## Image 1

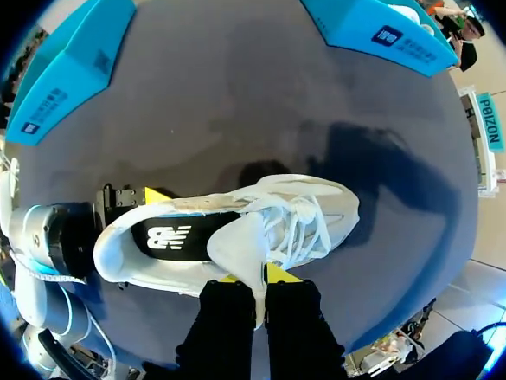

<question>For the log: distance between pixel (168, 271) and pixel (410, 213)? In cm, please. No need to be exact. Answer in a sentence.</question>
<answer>They're about 39 centimetres apart.</answer>
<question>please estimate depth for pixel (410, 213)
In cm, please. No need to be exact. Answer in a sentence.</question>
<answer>It's 24 centimetres away.</answer>
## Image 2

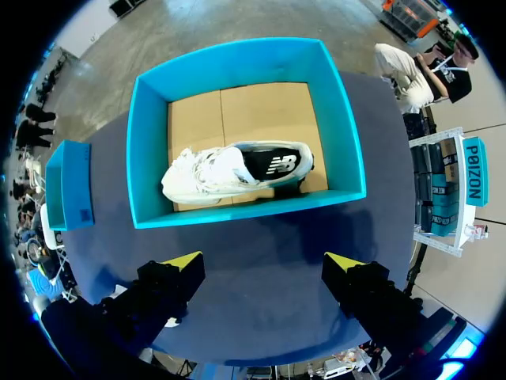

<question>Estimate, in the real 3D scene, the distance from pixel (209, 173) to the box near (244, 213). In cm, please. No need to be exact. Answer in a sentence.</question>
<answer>I'd say 10 centimetres.</answer>
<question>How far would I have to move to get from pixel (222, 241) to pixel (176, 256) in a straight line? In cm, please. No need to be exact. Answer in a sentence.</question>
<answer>My estimate is 14 centimetres.</answer>
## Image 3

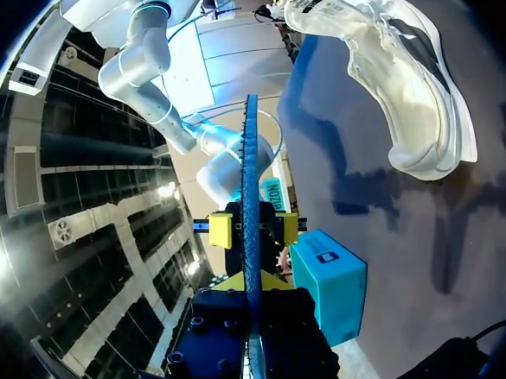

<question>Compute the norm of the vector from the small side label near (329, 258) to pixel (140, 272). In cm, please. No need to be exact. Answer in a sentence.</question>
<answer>It comes to 582 centimetres.</answer>
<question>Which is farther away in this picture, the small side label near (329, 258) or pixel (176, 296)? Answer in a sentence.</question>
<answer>Pixel (176, 296) is the farther one.</answer>
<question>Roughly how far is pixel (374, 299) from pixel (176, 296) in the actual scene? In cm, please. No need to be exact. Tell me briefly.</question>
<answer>roughly 711 centimetres</answer>
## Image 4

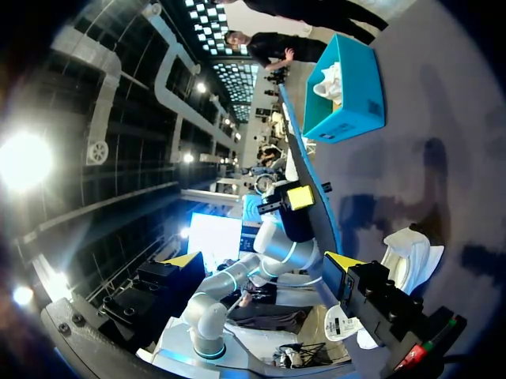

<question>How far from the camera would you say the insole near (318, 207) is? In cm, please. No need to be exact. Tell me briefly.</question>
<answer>Approximately 18 centimetres.</answer>
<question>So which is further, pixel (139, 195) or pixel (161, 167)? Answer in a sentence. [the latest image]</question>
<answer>That's pixel (161, 167).</answer>
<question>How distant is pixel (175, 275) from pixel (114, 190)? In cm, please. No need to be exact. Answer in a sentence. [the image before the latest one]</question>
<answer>It's about 375 centimetres.</answer>
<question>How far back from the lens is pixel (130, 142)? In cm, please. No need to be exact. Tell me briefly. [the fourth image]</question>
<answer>About 338 centimetres from the camera.</answer>
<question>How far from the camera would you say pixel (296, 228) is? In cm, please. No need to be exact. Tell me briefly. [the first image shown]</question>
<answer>14 centimetres from the camera.</answer>
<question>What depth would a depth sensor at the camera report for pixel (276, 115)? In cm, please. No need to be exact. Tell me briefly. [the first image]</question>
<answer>About 23 centimetres from the camera.</answer>
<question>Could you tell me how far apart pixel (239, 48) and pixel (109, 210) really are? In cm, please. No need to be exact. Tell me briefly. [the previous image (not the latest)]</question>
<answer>Around 486 centimetres, point to point.</answer>
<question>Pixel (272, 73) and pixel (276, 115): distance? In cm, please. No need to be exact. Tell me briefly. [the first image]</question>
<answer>Estimated: 7 centimetres.</answer>
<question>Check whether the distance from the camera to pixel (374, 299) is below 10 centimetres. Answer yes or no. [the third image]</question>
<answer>no</answer>
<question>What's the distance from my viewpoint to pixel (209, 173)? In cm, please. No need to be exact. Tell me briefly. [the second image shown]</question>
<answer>About 25 centimetres.</answer>
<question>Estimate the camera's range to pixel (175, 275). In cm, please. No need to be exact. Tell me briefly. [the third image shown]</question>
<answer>Around 582 centimetres.</answer>
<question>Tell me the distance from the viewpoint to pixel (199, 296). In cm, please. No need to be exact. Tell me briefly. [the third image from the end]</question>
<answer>About 36 centimetres.</answer>
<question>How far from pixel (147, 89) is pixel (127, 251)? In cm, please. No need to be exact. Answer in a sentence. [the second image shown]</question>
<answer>That's roughly 45 centimetres.</answer>
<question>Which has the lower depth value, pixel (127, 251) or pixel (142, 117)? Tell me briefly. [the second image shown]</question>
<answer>Pixel (142, 117), it seems.</answer>
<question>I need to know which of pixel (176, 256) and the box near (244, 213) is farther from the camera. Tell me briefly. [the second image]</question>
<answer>Pixel (176, 256).</answer>
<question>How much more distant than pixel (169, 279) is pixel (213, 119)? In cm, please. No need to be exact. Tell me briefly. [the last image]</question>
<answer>700 centimetres farther.</answer>
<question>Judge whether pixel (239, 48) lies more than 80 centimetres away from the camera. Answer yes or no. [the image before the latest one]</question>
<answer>yes</answer>
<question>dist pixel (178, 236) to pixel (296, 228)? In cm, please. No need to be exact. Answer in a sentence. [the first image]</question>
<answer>They're about 13 centimetres apart.</answer>
